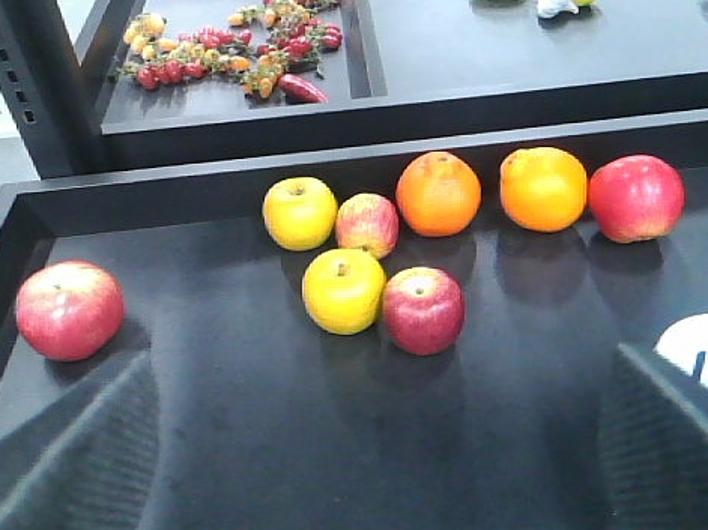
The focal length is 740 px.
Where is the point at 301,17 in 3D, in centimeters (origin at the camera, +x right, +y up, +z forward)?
(-8.4, 39.6, 117.3)

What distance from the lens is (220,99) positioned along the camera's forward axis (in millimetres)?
1053

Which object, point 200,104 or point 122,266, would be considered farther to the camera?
point 200,104

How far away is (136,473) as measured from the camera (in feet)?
0.342

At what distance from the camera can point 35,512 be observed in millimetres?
78

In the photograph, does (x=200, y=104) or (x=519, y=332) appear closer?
(x=519, y=332)

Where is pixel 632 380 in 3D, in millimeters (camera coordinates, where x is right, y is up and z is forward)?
(39, -16, 104)

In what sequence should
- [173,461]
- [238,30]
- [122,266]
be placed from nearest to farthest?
[173,461]
[122,266]
[238,30]

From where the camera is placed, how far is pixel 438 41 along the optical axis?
1135 millimetres

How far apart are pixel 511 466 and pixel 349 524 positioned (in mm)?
136

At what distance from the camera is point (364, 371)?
26.87 inches

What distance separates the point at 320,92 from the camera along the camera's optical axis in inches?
40.17

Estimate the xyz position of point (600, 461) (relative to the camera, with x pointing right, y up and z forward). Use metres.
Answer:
(0.170, -0.135, 0.519)

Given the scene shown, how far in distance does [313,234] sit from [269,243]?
0.071 m

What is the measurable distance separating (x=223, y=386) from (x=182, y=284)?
0.489 ft

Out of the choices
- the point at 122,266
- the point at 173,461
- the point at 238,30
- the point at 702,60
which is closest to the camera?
the point at 173,461

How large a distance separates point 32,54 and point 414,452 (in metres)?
0.539

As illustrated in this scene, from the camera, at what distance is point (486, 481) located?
597mm

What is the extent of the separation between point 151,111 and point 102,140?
167 mm

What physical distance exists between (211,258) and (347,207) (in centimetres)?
16.2

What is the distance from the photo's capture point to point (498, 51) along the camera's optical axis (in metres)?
1.095

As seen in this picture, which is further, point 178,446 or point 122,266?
point 122,266

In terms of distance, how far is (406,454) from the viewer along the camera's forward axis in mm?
619
